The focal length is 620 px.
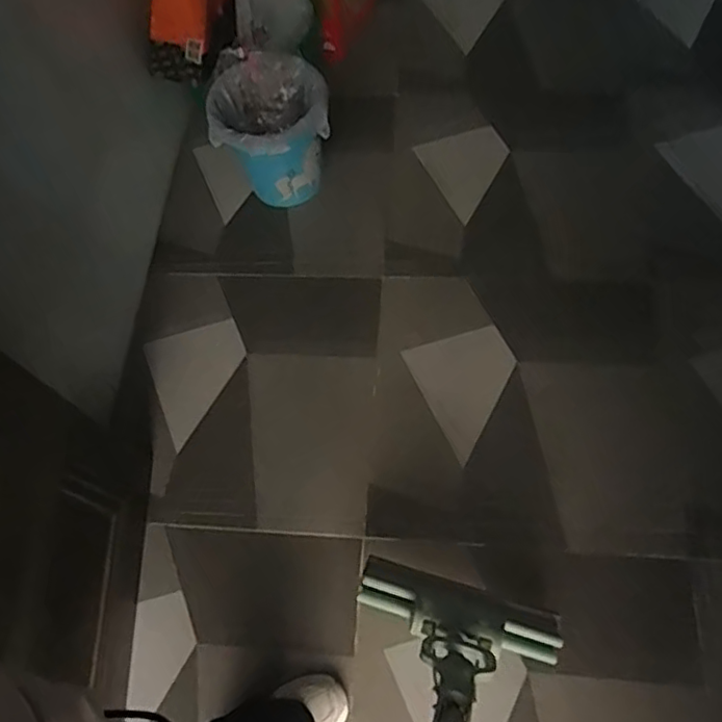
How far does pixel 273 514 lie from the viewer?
1275mm

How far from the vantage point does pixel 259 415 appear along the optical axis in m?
1.360

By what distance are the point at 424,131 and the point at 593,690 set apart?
1375 mm

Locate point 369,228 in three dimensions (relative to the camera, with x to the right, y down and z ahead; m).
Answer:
(0.024, -0.367, 1.722)

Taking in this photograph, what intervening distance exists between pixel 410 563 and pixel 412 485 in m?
0.154

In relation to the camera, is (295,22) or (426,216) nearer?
(295,22)

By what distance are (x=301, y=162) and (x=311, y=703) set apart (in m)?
1.139

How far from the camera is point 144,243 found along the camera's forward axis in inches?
58.03

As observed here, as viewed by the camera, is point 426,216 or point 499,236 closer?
point 499,236

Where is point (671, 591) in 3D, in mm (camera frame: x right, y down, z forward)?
(532, 395, 1065)

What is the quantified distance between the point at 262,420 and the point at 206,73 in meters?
0.865

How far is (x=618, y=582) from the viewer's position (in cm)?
107.9

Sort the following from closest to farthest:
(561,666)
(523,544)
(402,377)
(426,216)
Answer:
(561,666)
(523,544)
(402,377)
(426,216)

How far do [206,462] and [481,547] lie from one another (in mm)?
589

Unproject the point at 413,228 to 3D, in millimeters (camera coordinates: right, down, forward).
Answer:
(142, -358, 1680)

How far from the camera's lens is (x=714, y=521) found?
45.94 inches

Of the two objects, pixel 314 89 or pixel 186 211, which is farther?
pixel 186 211

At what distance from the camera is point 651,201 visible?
1476 mm

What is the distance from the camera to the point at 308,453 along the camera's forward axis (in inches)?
51.95

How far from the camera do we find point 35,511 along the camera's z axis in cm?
87.2

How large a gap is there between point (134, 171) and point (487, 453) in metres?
1.069

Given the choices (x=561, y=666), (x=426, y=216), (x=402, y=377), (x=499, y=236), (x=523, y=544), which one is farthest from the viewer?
(x=426, y=216)

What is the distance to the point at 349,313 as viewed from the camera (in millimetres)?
1442
